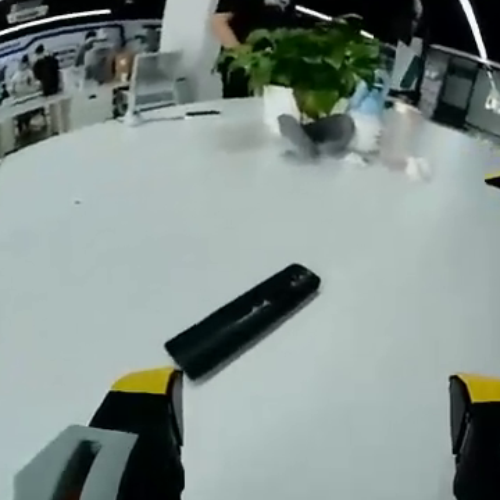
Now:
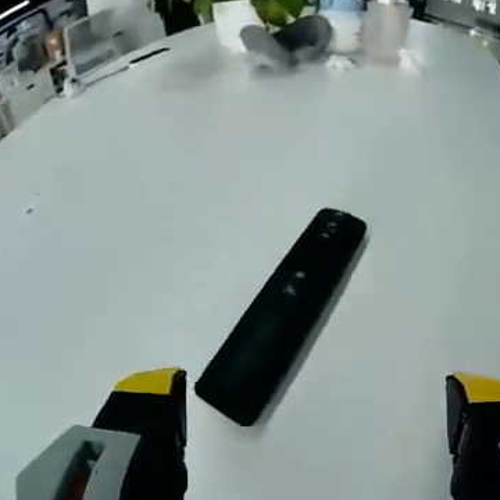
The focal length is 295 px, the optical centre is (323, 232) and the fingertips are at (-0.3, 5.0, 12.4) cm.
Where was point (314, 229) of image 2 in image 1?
[283, 276]
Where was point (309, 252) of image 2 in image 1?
[272, 289]
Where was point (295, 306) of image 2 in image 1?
[249, 319]
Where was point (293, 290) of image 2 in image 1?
[258, 311]
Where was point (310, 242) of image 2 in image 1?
[276, 283]
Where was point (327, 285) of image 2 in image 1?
[275, 314]
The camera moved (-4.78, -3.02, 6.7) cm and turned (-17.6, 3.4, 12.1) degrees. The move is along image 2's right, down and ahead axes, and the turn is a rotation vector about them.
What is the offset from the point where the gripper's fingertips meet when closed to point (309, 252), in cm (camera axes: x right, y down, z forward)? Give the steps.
In image 1: (272, 289)
Lens distortion: small
With the camera's turn undone = (272, 289) rotated by (17.6, -3.4, -12.1) degrees = (258, 210)
Disparity in x = 258 − 309 = -51 px
Pixels from centre = 258 − 323 = -65 px
Depth = (focal length × move right − pixels from centre × move ahead) / disparity = (295 × (-4.78) − (-65) × 6.7) / (-51) = (-1410.1 − (-435.5)) / (-51) = -974.6 / (-51) = 19.1 cm
Right of the camera = (x − centre x) × depth / focal length = (309 − 323) × 19.1 / 295 = -0.9 cm
Down from the camera = (y − centre y) × depth / focal length = (252 − 232) × 19.1 / 295 = 1.3 cm
From the fingertips = (right, down, depth) − fingertips = (-0.9, 1.3, 19.1) − (-0.3, 5.0, 12.4) = (-0.6, -3.7, 6.7) cm
Between the fingers? no
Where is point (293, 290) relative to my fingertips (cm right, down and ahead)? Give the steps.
In image 1: (258, 311)
Lens distortion: small
With the camera's turn undone = (258, 311) rotated by (17.6, -3.4, -12.1) degrees = (251, 233)
Disparity in y = 233 − 290 = -57 px
Pixels from centre = 233 − 232 = 1 px
Depth = (focal length × move down − pixels from centre × move ahead) / disparity = (295 × (-3.02) − 1 × 6.7) / (-57) = (-890.9 − 6.7) / (-57) = -897.6 / (-57) = 15.7 cm
Right of the camera = (x − centre x) × depth / focal length = (293 − 323) × 15.7 / 295 = -1.6 cm
Down from the camera = (y − centre y) × depth / focal length = (290 − 232) × 15.7 / 295 = 3.1 cm
From the fingertips = (right, down, depth) − fingertips = (-1.6, 3.1, 15.7) − (-0.3, 5.0, 12.4) = (-1.3, -1.9, 3.3) cm
Between the fingers? no
